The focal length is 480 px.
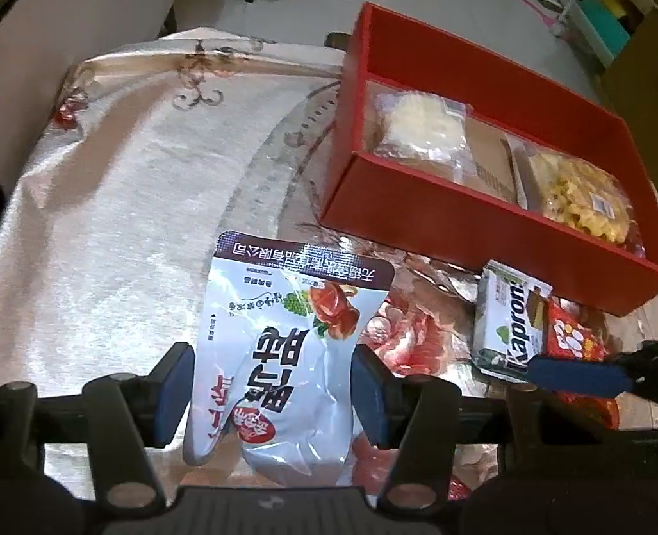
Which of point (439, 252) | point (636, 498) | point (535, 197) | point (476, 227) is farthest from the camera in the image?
point (535, 197)

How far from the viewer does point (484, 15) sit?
1.14 m

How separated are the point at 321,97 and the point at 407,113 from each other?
98mm

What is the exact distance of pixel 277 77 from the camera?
358 mm

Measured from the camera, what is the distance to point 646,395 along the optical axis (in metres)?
0.19

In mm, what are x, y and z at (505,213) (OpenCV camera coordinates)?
(104, -31, 265)

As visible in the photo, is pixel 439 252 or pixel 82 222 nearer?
pixel 82 222

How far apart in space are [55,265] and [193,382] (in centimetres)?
13.8

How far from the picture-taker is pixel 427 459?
0.237ft

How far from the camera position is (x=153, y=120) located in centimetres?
29.7

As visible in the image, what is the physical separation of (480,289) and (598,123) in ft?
0.79

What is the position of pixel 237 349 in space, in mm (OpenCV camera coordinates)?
(-29, 27, 151)

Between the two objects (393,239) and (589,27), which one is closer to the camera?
(393,239)

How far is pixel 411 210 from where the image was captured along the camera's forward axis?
274 mm

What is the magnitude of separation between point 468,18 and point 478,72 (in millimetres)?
900

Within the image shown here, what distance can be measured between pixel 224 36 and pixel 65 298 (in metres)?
0.26

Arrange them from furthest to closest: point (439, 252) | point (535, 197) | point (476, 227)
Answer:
1. point (535, 197)
2. point (439, 252)
3. point (476, 227)

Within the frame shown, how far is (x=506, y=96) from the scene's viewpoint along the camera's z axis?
393 mm

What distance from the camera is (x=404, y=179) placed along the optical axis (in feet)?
0.83

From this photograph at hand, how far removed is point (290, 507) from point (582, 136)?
468 millimetres

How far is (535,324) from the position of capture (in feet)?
0.96

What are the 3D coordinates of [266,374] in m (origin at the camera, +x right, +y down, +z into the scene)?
(-0.019, 0.034, 0.148)

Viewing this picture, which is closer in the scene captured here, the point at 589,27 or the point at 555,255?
the point at 555,255
